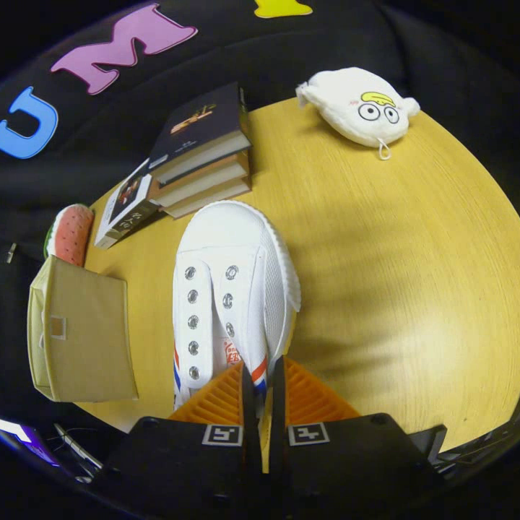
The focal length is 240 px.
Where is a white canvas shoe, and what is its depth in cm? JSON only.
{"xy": [230, 288], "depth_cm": 13.8}
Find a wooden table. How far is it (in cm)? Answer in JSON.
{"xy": [412, 288], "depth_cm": 22.6}
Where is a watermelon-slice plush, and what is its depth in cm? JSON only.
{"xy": [69, 232], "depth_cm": 52.1}
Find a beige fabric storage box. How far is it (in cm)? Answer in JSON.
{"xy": [83, 332], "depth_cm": 28.7}
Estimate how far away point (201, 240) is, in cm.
15.8
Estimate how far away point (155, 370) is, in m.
0.33
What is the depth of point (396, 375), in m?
0.20
